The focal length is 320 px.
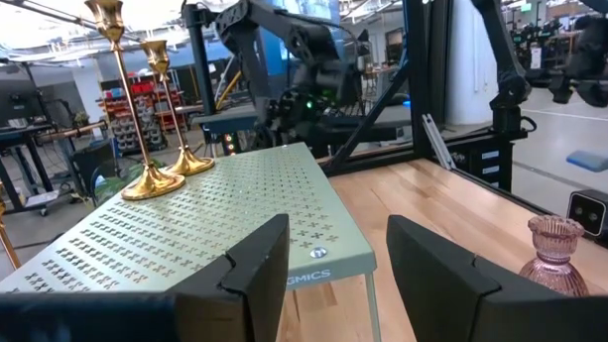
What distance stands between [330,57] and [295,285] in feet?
1.495

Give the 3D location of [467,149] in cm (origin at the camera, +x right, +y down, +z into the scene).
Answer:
(42.1, -5.6, 81.5)

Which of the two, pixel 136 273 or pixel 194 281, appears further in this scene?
pixel 136 273

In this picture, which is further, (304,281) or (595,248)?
(595,248)

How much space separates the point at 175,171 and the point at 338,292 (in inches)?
9.81

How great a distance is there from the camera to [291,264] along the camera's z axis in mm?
185

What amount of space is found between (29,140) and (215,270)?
12.972ft

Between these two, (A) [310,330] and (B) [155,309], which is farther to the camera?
(A) [310,330]

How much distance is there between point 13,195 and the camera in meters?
2.936

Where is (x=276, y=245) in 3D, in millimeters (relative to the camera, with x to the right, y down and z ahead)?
(-7, 19, 82)

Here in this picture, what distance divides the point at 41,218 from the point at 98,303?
11.325 feet

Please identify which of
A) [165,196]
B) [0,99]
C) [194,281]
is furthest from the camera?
[0,99]

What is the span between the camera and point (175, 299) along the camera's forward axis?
0.116 feet

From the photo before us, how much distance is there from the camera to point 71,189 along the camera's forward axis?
3.107 metres

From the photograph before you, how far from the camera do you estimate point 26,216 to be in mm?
2794

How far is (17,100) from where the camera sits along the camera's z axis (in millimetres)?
2991

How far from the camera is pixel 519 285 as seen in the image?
6.0cm

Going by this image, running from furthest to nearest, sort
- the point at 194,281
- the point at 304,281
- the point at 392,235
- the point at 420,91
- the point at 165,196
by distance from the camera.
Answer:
1. the point at 420,91
2. the point at 165,196
3. the point at 304,281
4. the point at 392,235
5. the point at 194,281

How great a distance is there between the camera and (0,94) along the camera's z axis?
9.447ft

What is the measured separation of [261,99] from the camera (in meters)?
0.665

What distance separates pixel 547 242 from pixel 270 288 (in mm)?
296

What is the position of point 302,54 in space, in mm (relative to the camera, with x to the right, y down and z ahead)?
(-3, -208, 571)

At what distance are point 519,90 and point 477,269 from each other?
2.921 feet
